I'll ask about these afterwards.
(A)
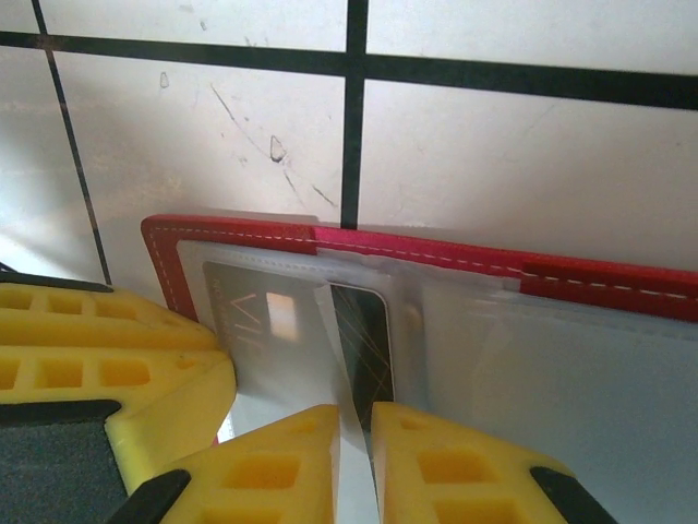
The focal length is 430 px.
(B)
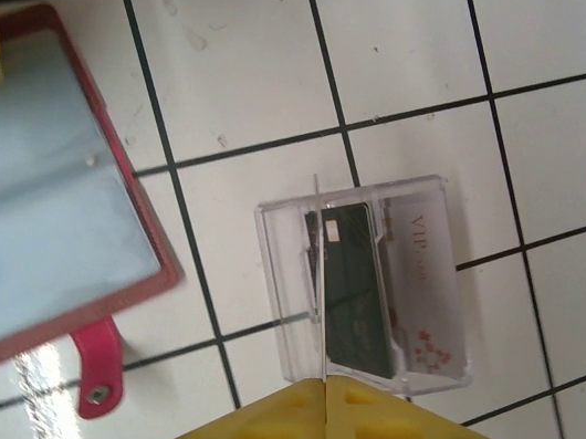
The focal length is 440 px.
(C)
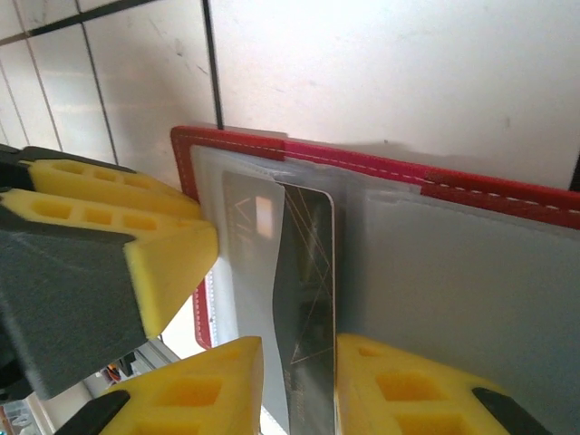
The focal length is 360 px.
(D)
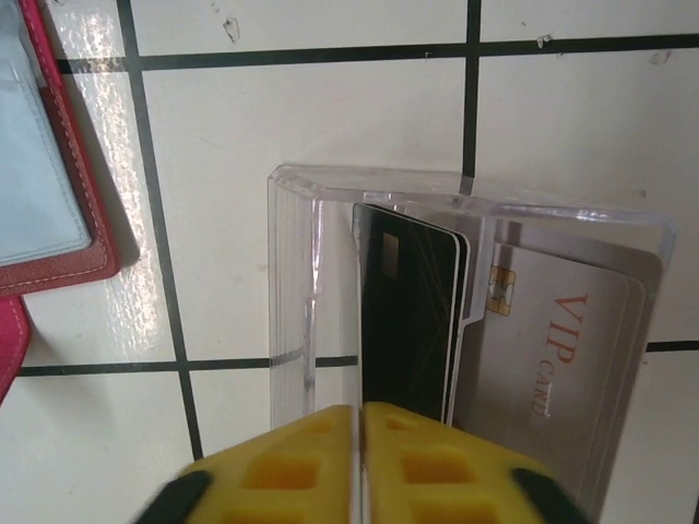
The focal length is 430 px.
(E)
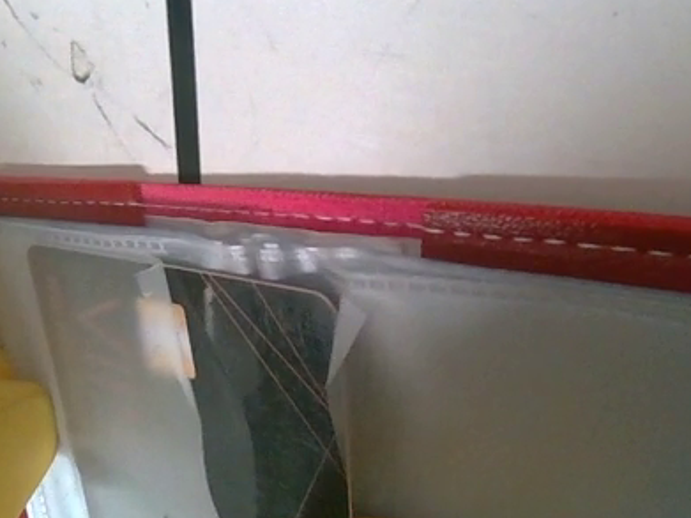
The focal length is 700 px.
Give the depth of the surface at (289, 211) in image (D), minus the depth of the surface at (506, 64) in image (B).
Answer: -13.9 cm
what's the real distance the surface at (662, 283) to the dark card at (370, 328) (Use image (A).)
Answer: 5.1 cm
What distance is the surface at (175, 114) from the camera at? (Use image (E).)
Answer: 8.9 cm
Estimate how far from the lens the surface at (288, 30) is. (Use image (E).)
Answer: 7.7 cm
